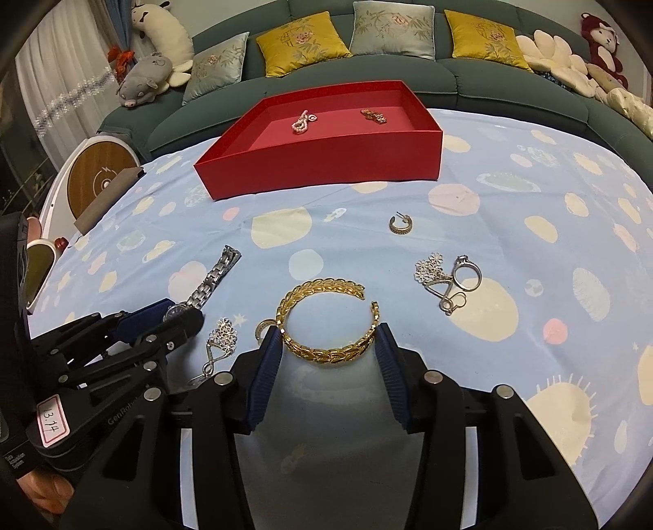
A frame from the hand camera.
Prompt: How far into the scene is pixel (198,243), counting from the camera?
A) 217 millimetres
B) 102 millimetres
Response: A

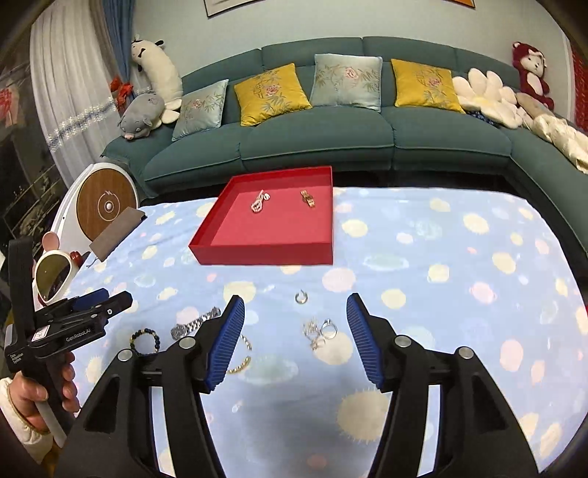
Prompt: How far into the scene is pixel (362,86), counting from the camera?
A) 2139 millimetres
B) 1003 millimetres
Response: B

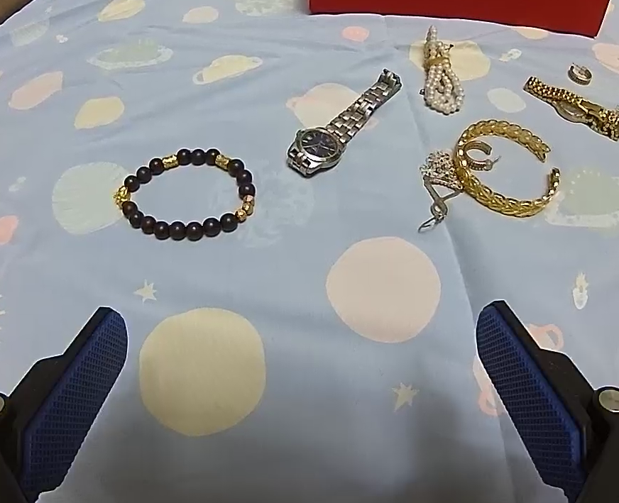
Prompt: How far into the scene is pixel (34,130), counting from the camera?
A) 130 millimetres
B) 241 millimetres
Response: B

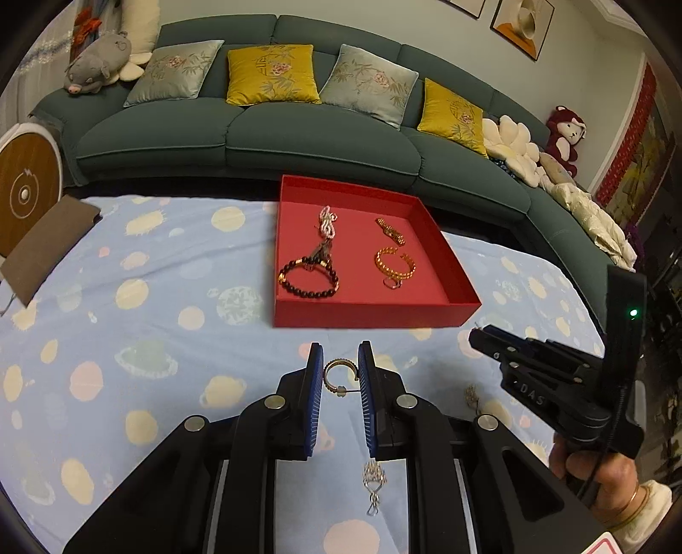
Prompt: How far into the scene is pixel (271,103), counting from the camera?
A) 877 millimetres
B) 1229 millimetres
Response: A

